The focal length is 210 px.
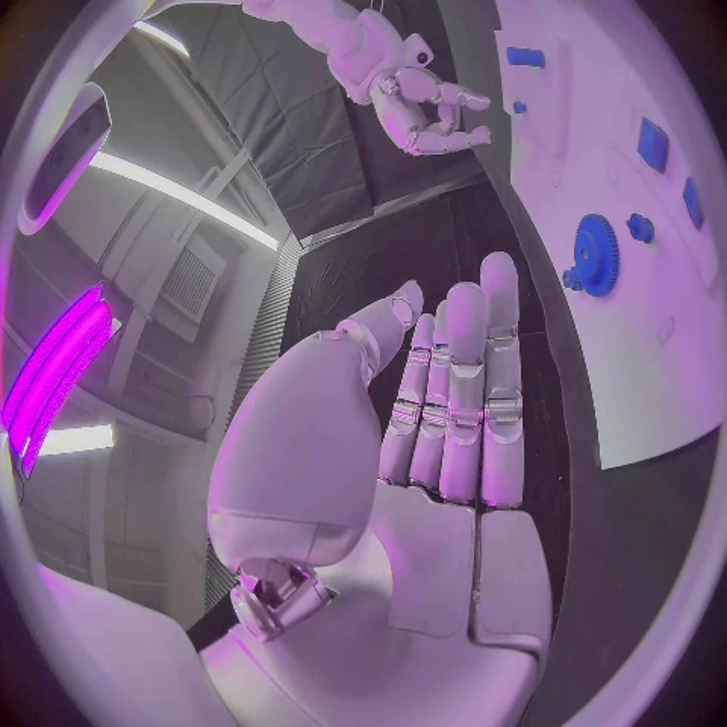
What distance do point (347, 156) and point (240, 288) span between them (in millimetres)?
1575

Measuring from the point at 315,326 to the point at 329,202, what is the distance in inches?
24.36

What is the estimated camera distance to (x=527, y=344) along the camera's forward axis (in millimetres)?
608

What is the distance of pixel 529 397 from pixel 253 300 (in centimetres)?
203.8

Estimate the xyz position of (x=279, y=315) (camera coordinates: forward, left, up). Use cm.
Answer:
(136.4, 62.3, 27.9)

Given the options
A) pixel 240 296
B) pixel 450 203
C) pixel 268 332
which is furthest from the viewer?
pixel 240 296

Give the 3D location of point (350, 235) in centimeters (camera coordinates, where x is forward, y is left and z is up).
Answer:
(125.1, 11.0, 68.3)

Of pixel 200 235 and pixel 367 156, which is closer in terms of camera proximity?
pixel 367 156

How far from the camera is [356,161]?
2.883 ft

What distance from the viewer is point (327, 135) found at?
759 mm

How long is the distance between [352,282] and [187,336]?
1694mm

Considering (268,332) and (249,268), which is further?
(249,268)

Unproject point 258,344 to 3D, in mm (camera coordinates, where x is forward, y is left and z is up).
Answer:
(1393, 807, 121)

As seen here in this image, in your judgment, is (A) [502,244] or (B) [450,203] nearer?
(A) [502,244]

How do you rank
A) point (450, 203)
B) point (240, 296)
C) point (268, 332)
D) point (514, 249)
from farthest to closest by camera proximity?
point (240, 296) > point (268, 332) > point (450, 203) > point (514, 249)

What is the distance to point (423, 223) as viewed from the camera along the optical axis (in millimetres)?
1001

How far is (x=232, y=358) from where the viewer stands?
157.6 centimetres

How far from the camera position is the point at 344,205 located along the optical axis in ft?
3.62

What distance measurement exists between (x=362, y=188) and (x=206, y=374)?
174.7 centimetres

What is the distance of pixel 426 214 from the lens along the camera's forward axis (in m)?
1.01

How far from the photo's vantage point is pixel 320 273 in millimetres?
1267

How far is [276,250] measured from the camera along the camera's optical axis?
1.66 metres

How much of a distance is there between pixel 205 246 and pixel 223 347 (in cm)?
93.3
